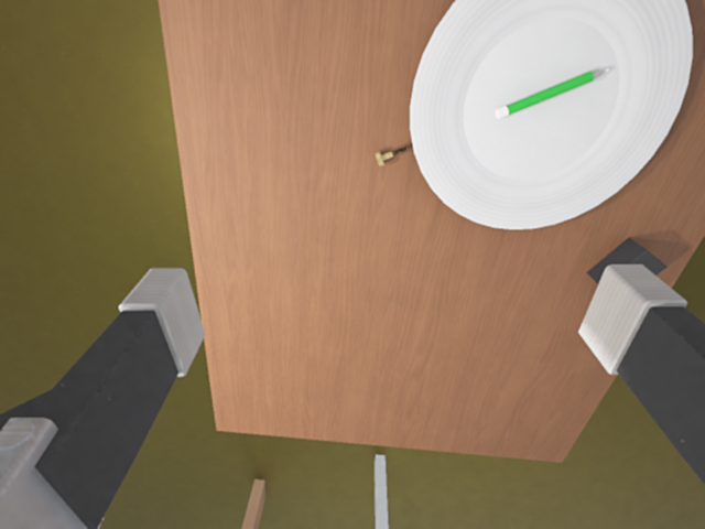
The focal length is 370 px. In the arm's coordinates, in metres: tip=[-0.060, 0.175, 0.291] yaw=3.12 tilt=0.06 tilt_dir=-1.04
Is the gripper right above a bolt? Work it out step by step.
Bolt: pixel (388, 154)
Spot straight below the gripper: (374, 122)
Gap right in the image ≈ 0.015 m
Gap up in the image ≈ -0.030 m
Image right, in the arm's axes = (cos(yaw), sin(yaw)) = (cos(3.12), sin(3.12)) = (-1.000, 0.022)
Image up, in the arm's axes = (-sin(yaw), cos(yaw)) = (-0.022, -1.000)
Move = gap right × image right + gap up × image up = 0.015 × (-1.000, 0.022) + (-0.030) × (-0.022, -1.000) = (-0.014, 0.030) m
Target = tip + move = (-0.060, 0.175) + (-0.014, 0.030) = (-0.074, 0.205) m
Distance to move = √((-0.014)² + 0.030²) = 0.033 m
Lined up (within 0.02 m)? 0.033 ≥ 0.02, so no
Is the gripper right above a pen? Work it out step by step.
Pen: pixel (549, 93)
Spot straight below the gripper: (374, 122)
Gap right in the image ≈ 0.159 m
Gap up in the image ≈ 0.026 m
Image right, in the arm's axes = (cos(yaw), sin(yaw)) = (cos(3.12), sin(3.12)) = (-1.000, 0.022)
Image up, in the arm's axes = (-sin(yaw), cos(yaw)) = (-0.022, -1.000)
Move = gap right × image right + gap up × image up = 0.159 × (-1.000, 0.022) + 0.026 × (-0.022, -1.000) = (-0.160, -0.023) m
Target = tip + move = (-0.060, 0.175) + (-0.160, -0.023) = (-0.220, 0.152) m
Distance to move = √((-0.160)² + (-0.023)²) = 0.162 m
Lined up (within 0.02 m)? 0.162 ≥ 0.02, so no
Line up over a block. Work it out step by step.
Block: pixel (627, 256)
Spot straight below the gripper: (374, 122)
Gap right in the image ≈ 0.281 m
Gap up in the image ≈ -0.138 m
Image right, in the arm's axes = (cos(yaw), sin(yaw)) = (cos(3.12), sin(3.12)) = (-1.000, 0.022)
Image up, in the arm's axes = (-sin(yaw), cos(yaw)) = (-0.022, -1.000)
Move = gap right × image right + gap up × image up = 0.281 × (-1.000, 0.022) + (-0.138) × (-0.022, -1.000) = (-0.278, 0.144) m
Target = tip + move = (-0.060, 0.175) + (-0.278, 0.144) = (-0.338, 0.319) m
Distance to move = √((-0.278)² + 0.144²) = 0.313 m
Lined up before moving (within 0.02 m)? 0.313 ≥ 0.02, so no
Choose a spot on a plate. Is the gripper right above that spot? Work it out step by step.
Plate: pixel (556, 133)
Spot straight below the gripper: (374, 122)
Gap right in the image ≈ 0.179 m
Gap up in the image ≈ -0.011 m
Image right, in the arm's axes = (cos(yaw), sin(yaw)) = (cos(3.12), sin(3.12)) = (-1.000, 0.022)
Image up, in the arm's axes = (-sin(yaw), cos(yaw)) = (-0.022, -1.000)
Move = gap right × image right + gap up × image up = 0.179 × (-1.000, 0.022) + (-0.011) × (-0.022, -1.000) = (-0.179, 0.015) m
Target = tip + move = (-0.060, 0.175) + (-0.179, 0.015) = (-0.239, 0.190) m
Distance to move = √((-0.179)² + 0.015²) = 0.180 m
Lined up (within 0.02 m)? 0.180 ≥ 0.02, so no
